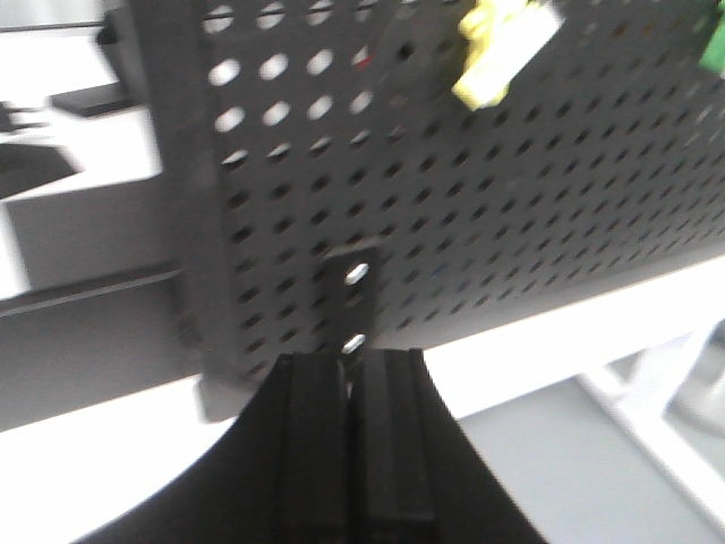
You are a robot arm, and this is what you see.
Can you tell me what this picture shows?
A black board full of holes stands on a white surface, with yellow and green pieces near the top and a dark gripper in front.
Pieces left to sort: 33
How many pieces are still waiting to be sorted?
33 pieces
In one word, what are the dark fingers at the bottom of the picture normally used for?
Gripping
Is the separation between the point at <497, 51> and the camera under 10 cm?
No.
Tell me how far into the scene the desk at <103, 464> sits, measured from the camera.
Approx. 26.1 cm.
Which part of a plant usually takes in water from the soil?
The roots
How far does the point at <497, 51> sit from the surface at <663, 43>?
Approx. 10.3 cm.
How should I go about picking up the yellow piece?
Hold it gently by its sides and lift it away slowly without bumping anything nearby.
In three-dimensional space, how far apart are the surface at <102, 25> and the desk at <103, 464>?
Approx. 42.5 cm.
